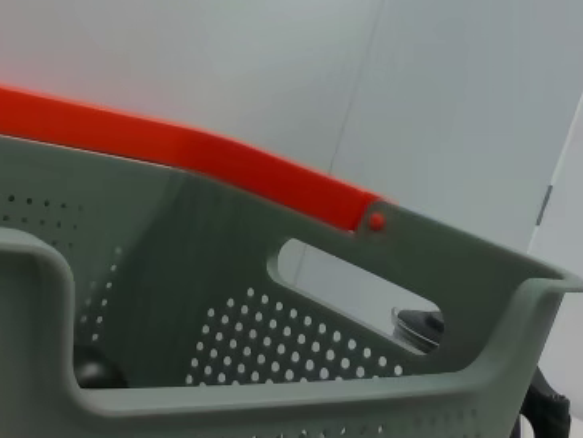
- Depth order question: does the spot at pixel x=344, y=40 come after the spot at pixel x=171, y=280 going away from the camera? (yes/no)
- Yes
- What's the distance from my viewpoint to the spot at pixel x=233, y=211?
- The distance between the camera and the spot at pixel x=233, y=211 comes out to 54cm.
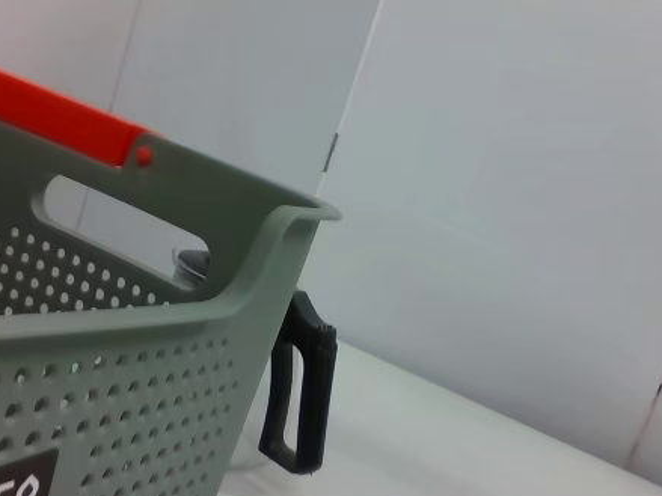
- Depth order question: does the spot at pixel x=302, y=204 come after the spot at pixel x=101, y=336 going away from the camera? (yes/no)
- Yes
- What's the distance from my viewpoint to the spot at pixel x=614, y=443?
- The distance between the camera and the spot at pixel x=614, y=443 comes out to 89cm.
